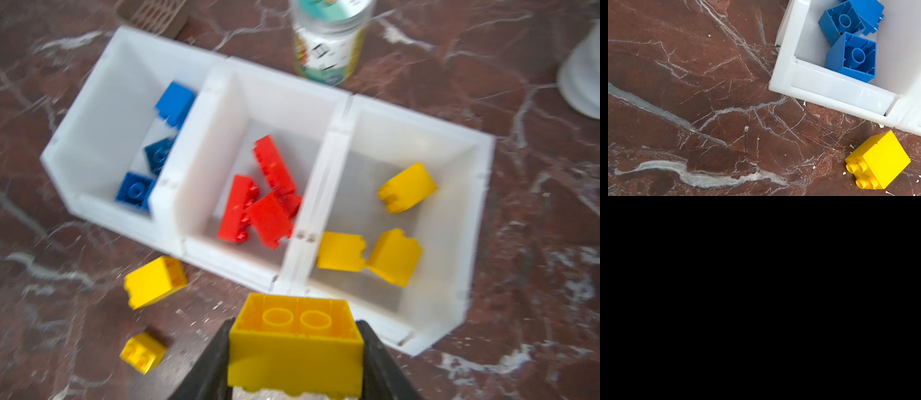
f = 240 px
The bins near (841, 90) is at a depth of 192 mm.
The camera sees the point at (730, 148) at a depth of 201 mm.
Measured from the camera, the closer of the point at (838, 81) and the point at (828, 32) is the point at (838, 81).
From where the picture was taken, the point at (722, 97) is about 213 mm away.
